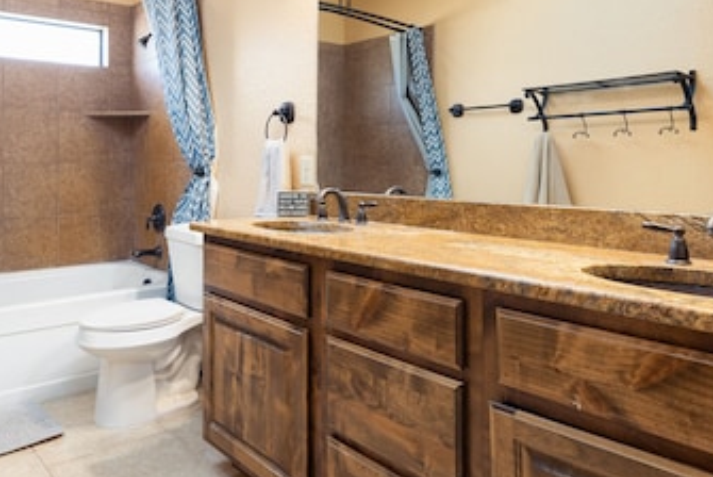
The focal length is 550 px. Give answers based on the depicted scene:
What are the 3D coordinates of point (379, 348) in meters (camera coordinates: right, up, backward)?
(0.04, -0.25, -1.41)

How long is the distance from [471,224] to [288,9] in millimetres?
1258

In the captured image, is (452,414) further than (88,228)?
No

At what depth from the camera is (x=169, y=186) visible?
319 centimetres

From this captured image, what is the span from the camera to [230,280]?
1.83 metres

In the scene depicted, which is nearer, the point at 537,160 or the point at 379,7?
the point at 537,160

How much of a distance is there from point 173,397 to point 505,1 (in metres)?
2.13

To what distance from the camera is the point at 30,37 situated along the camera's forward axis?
9.80 ft

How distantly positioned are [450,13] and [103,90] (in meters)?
2.43

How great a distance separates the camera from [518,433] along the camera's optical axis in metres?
1.16

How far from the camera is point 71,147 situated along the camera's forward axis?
3.20 m

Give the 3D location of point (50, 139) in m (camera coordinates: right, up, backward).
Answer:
(-1.89, 0.60, -3.10)

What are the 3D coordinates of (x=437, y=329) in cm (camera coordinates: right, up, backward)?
(16, -18, -126)

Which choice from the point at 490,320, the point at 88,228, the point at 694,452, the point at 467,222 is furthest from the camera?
the point at 88,228

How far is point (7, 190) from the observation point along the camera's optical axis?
297 centimetres

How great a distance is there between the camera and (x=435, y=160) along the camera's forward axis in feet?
6.61

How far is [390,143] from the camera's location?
2.15 metres

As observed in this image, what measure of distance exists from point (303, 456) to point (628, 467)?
871 millimetres

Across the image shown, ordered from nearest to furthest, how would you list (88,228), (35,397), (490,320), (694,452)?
(694,452), (490,320), (35,397), (88,228)

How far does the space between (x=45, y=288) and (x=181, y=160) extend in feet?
3.70

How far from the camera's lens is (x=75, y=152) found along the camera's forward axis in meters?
3.22

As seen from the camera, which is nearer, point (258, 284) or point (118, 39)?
point (258, 284)

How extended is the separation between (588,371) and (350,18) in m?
1.61
